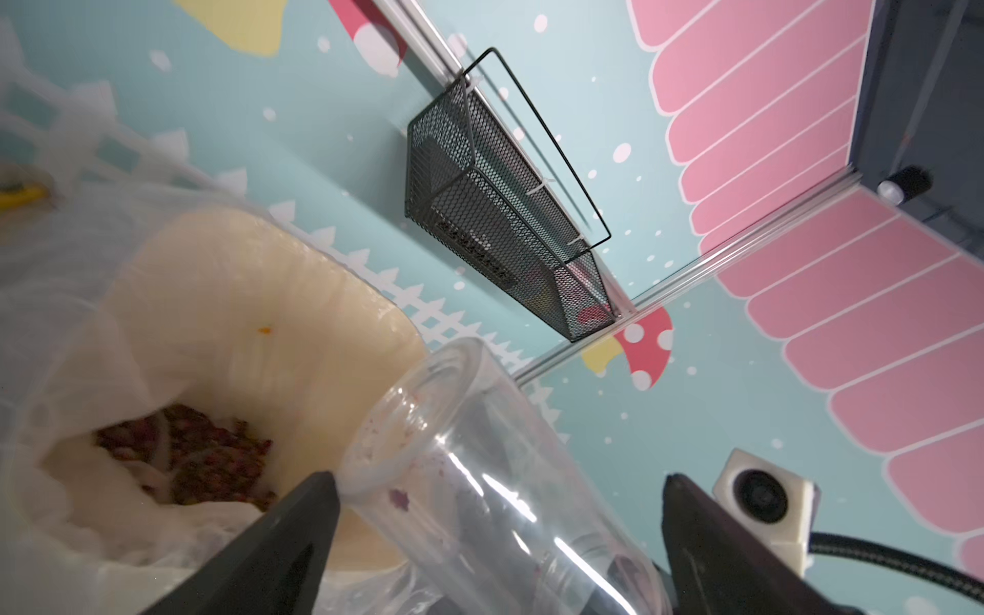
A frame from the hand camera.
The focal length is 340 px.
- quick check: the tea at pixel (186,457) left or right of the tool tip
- To line up with the tea at pixel (186,457), the gripper must shift left.
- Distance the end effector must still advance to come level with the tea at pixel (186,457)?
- Measured along the approach axis, the fingertips are short of the tea at pixel (186,457) by 6.4 in.
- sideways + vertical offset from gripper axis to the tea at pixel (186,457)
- The sideways and vertical offset from the gripper's axis to the tea at pixel (186,457) is 11.6 in to the left and 7.3 in down.
